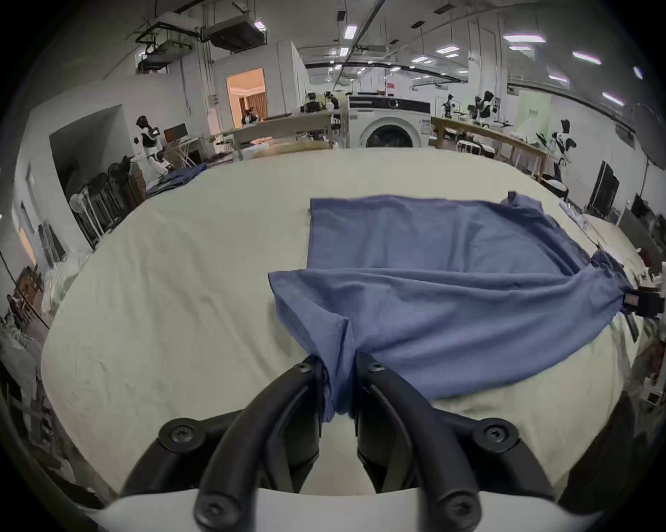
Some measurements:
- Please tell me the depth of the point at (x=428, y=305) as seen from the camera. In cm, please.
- 18.4 centimetres
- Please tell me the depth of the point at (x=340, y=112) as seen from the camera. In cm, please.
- 110.8 centimetres
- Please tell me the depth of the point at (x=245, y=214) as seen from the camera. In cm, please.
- 37.3 centimetres
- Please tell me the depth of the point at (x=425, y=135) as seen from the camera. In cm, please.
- 114.0 centimetres
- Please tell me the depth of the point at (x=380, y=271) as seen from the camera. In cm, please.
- 19.3 centimetres
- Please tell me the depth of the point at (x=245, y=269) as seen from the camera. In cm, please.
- 25.7 centimetres
